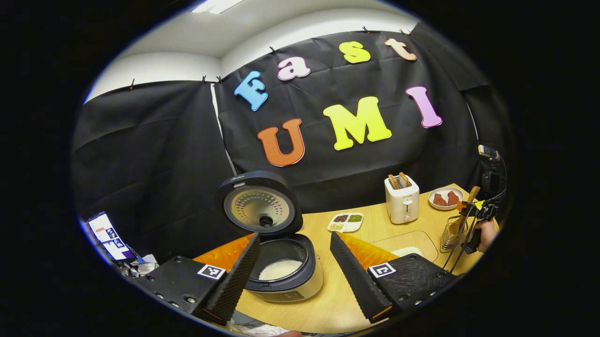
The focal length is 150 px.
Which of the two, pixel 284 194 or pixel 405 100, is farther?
pixel 405 100

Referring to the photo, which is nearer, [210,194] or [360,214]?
[360,214]

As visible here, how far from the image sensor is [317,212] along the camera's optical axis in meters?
0.88

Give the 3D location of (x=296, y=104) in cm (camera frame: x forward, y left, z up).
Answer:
(84.7, 0.9, 45.7)

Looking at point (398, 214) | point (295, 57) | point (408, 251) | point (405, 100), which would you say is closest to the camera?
point (408, 251)

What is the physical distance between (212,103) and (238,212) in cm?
107.2

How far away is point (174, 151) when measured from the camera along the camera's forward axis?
688 mm

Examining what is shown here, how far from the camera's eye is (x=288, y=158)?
35.48 inches

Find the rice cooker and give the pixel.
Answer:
[286,276]

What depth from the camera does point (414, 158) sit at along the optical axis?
0.64m

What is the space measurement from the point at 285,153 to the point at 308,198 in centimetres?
34.3

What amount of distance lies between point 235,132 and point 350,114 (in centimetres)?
79.6

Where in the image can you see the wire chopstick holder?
(447, 236)

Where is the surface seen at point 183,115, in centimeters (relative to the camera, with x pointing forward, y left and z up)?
(74.5, 78.4, 42.2)

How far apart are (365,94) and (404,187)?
607 millimetres

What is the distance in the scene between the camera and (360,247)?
10.0 centimetres

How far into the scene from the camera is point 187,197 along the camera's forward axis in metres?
0.73

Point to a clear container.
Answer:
(408,243)

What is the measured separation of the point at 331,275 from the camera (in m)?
0.33

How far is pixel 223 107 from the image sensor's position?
1.00 m
